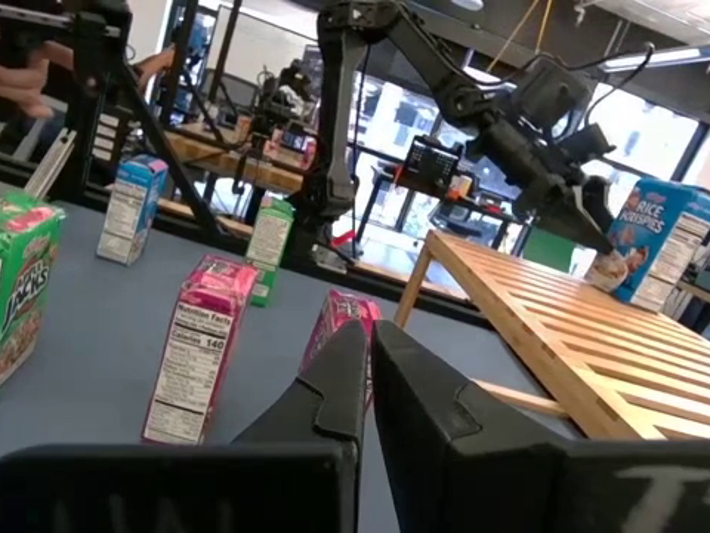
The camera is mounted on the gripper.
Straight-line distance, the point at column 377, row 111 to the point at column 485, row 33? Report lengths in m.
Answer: 1.19
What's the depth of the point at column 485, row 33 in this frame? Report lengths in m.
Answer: 4.23
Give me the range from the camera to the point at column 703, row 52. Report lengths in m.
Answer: 4.03
